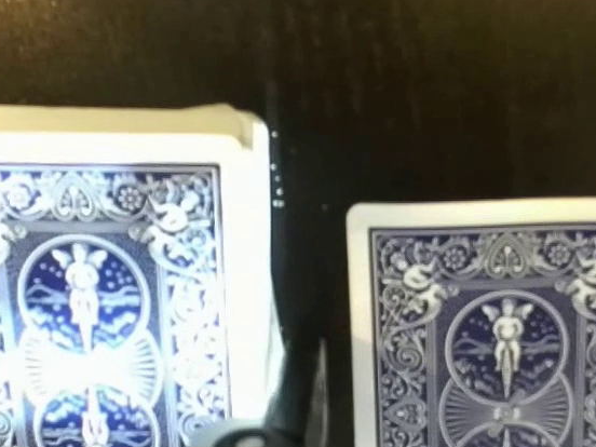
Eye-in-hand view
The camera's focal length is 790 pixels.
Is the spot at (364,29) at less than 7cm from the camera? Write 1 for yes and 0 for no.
0
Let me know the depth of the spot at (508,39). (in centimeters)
Close to 14.6cm.
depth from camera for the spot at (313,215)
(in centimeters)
Its depth is about 15.8cm.
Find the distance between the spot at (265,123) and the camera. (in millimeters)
Close to 155mm.
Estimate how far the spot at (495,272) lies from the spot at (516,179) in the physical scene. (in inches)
Roughly 0.7in.
